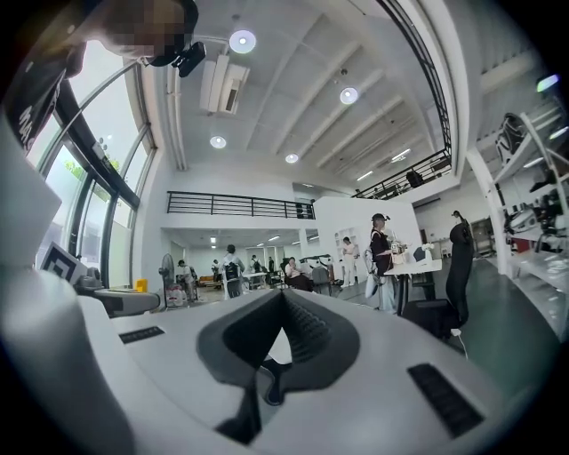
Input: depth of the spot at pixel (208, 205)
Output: Approximately 4.331 m.
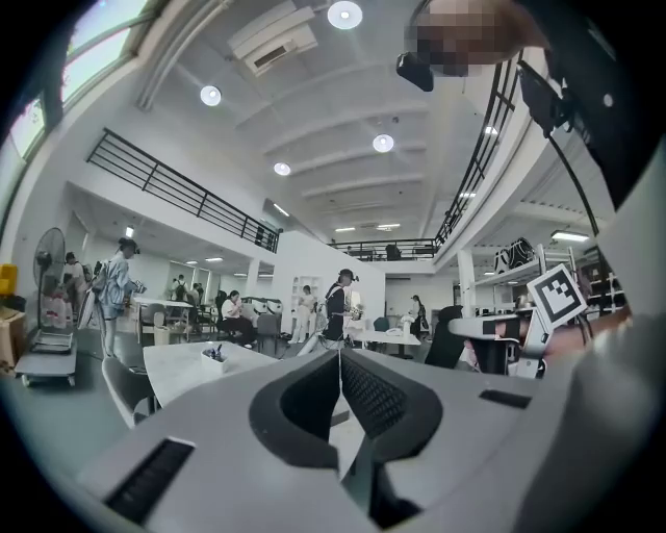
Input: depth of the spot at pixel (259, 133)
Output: Approximately 3.817 m.
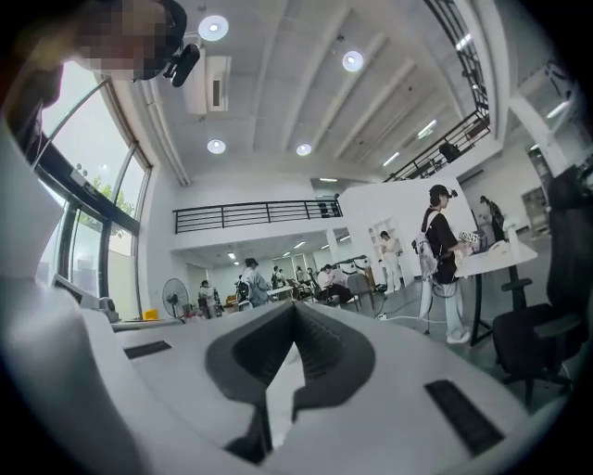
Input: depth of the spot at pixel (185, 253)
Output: Approximately 4.122 m.
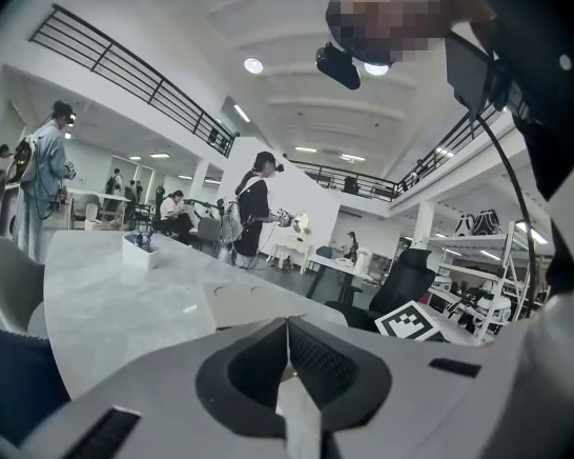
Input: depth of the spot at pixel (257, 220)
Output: Approximately 1.248 m.
